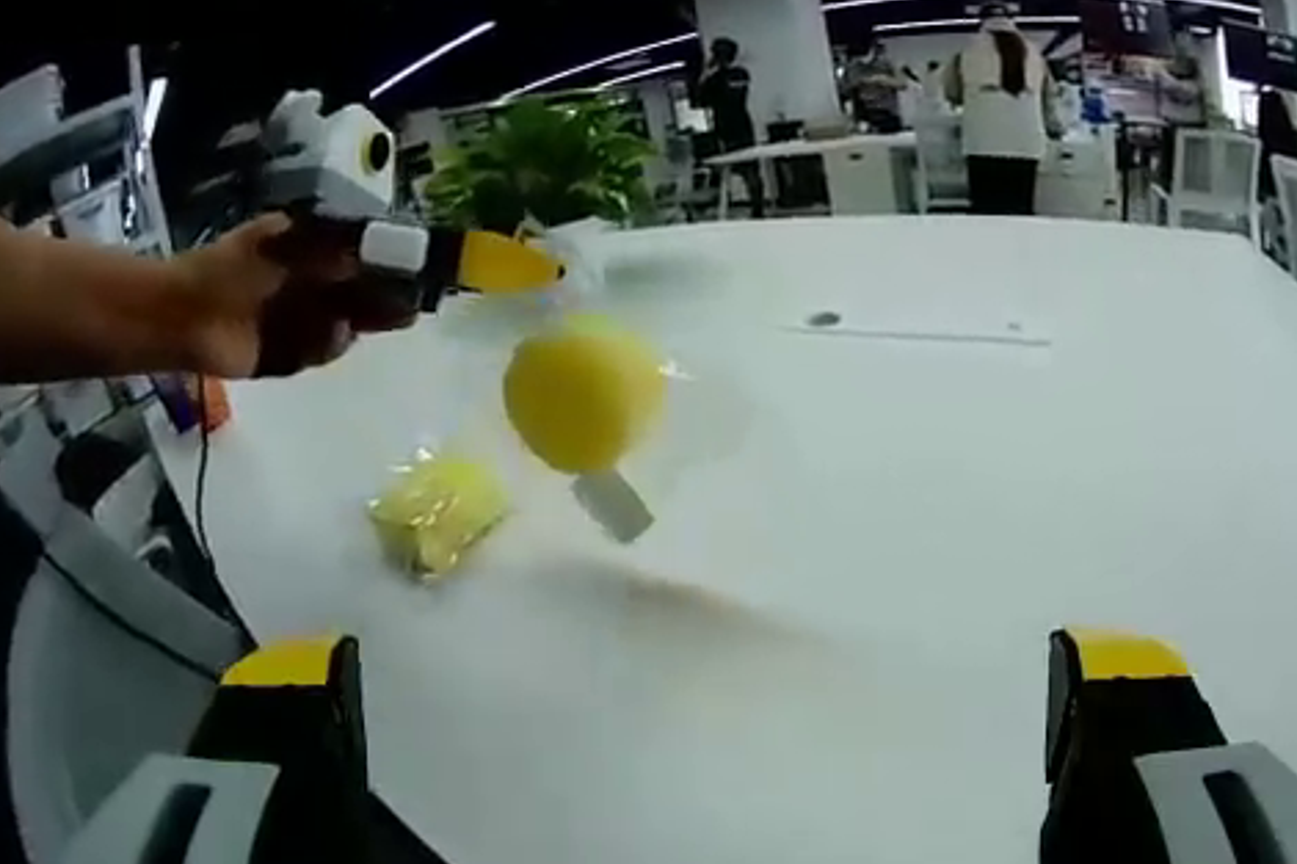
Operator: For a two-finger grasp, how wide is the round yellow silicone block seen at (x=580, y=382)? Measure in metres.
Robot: Just about 0.076 metres.
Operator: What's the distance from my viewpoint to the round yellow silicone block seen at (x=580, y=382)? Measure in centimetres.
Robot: I'd estimate 26.5 centimetres.
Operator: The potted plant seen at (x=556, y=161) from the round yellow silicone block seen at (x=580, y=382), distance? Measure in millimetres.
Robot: Estimated: 647 millimetres.
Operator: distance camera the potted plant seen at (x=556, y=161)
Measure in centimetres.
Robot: Approximately 79.6 centimetres.
